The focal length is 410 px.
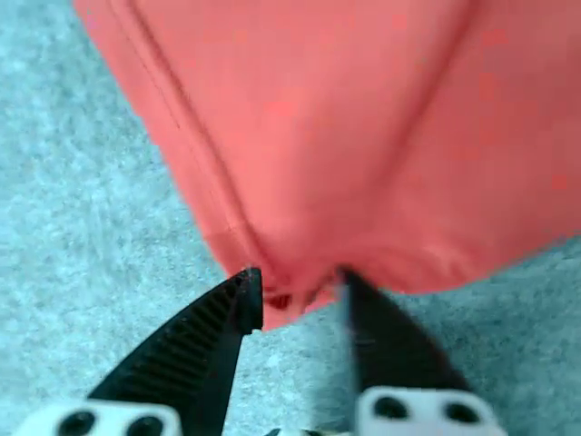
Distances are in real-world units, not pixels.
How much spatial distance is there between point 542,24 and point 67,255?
0.638ft

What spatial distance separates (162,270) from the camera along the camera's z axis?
0.568 feet

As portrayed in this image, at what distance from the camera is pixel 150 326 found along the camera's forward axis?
0.596 feet

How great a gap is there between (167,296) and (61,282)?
4.7 centimetres

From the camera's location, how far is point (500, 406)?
17.6 cm

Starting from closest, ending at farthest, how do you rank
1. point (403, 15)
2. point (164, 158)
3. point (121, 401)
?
1. point (121, 401)
2. point (403, 15)
3. point (164, 158)

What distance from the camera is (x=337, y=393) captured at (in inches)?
6.98

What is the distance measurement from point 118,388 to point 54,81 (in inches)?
4.83

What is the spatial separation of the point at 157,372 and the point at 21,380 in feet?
0.50

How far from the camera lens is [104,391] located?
0.263 ft

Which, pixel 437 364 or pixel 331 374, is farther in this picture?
pixel 331 374

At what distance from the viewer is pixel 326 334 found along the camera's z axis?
0.17m

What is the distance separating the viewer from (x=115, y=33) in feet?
0.48

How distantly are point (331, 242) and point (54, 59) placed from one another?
0.12 metres

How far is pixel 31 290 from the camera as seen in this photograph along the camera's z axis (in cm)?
18.1

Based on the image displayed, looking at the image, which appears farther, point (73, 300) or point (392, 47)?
point (73, 300)

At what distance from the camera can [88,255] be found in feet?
0.57

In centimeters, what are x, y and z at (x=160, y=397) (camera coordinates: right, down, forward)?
(-2.3, 3.5, 7.9)

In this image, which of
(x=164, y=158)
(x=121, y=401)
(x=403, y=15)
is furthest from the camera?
(x=164, y=158)

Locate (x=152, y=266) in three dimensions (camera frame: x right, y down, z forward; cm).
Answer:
(-5.3, 2.3, 17.3)

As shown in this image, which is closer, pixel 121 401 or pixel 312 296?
pixel 121 401

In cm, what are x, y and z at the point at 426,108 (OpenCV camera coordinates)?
(5.0, -3.6, 14.2)

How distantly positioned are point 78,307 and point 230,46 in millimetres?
128
